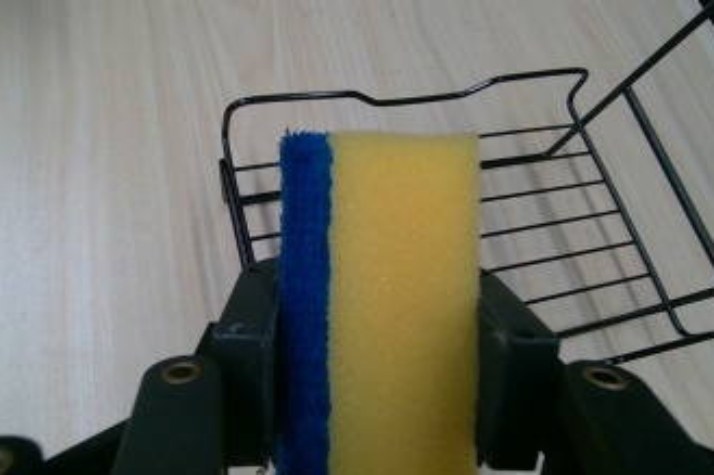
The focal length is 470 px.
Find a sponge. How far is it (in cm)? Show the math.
Location: (378, 274)
Endpoints: (282, 325), (473, 327)
Apparent size = √((473 - 282)² + (327 - 325)²) = 191 px
Physical size ≈ 3.1 cm
Depth = focal length × physical size / apparent size = 470 × 3.1 / 191 = 7.6 cm
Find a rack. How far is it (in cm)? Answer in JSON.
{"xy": [571, 150], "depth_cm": 29.5}
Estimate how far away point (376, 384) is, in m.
0.08
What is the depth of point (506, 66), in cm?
31.2
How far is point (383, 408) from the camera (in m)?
0.08
